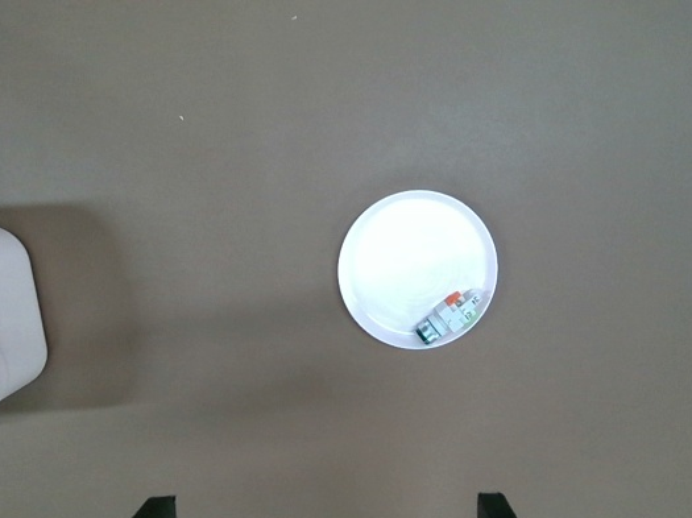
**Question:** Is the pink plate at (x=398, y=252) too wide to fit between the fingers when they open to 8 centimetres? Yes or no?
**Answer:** Yes.

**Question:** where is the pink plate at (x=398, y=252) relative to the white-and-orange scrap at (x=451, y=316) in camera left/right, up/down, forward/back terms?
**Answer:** 6 centimetres to the left, 8 centimetres up, 2 centimetres forward.

